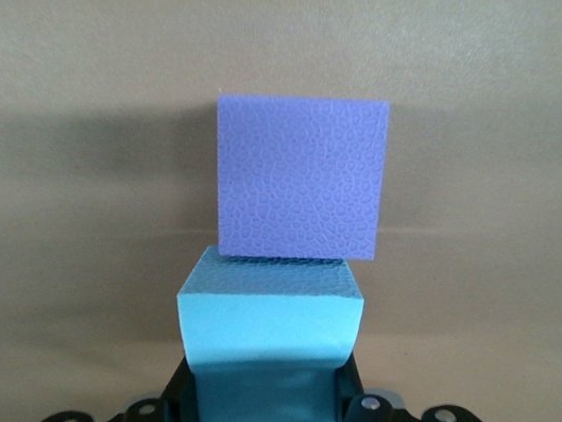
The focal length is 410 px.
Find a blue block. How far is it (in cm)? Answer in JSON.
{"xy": [269, 325], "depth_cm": 13.3}
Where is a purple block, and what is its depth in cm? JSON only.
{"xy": [302, 158], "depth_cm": 13.9}
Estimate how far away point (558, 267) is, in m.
0.221
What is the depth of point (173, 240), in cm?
21.3
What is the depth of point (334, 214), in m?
0.144
